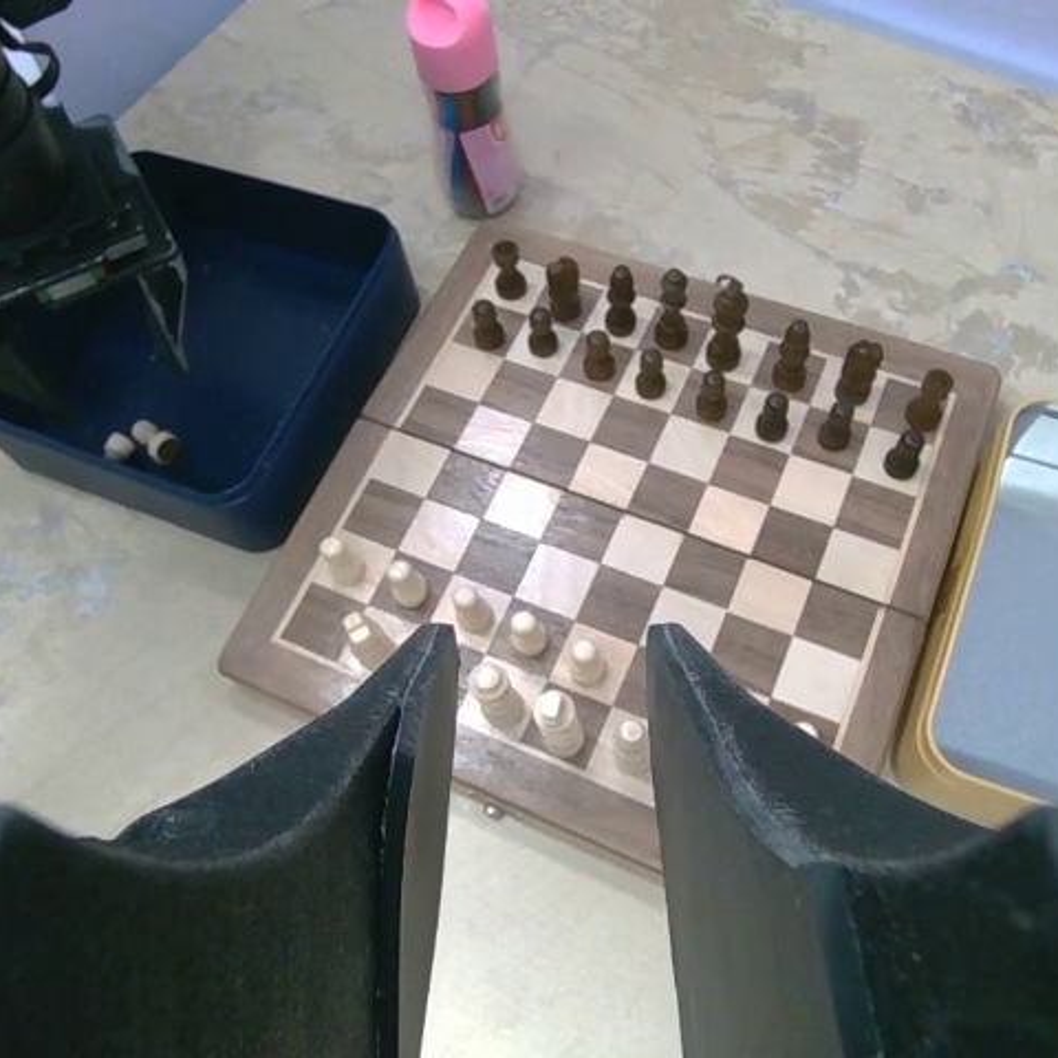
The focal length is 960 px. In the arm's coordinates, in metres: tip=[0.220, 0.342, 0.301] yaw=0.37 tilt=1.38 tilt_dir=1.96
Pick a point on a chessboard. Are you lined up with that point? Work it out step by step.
Chessboard: at (565, 505)
Spot straight below the gripper: (617, 896)
Error right in the image ≈ -0.019 m
Error up in the image ≈ 0.172 m
Image right, in the arm's axes = (cos(yaw), sin(yaw)) = (cos(0.37), sin(0.37)) = (0.932, 0.362)
Image up, in the arm's axes = (-sin(yaw), cos(yaw)) = (-0.362, 0.932)
Move = error right × image right + error up × image up = -0.019 × (0.932, 0.362) + 0.172 × (-0.362, 0.932) = (-0.080, 0.153) m
Target = tip + move = (0.220, 0.342) + (-0.080, 0.153) = (0.140, 0.495) m
Distance to move = √((-0.080)² + 0.153²) = 0.173 m
Lined up (within 0.02 m)? 0.173 ≥ 0.02, so no
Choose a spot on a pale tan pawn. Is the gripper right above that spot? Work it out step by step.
Pale tan pawn: at (499, 704)
Spot straight below the gripper: (617, 896)
Error right in the image ≈ -0.048 m
Error up in the image ≈ 0.075 m
Image right, in the arm's axes = (cos(yaw), sin(yaw)) = (cos(0.37), sin(0.37)) = (0.932, 0.362)
Image up, in the arm's axes = (-sin(yaw), cos(yaw)) = (-0.362, 0.932)
Move = error right × image right + error up × image up = -0.048 × (0.932, 0.362) + 0.075 × (-0.362, 0.932) = (-0.072, 0.053) m
Target = tip + move = (0.220, 0.342) + (-0.072, 0.053) = (0.148, 0.395) m
Distance to move = √((-0.072)² + 0.053²) = 0.089 m
Lined up (within 0.02 m)? 0.089 ≥ 0.02, so no
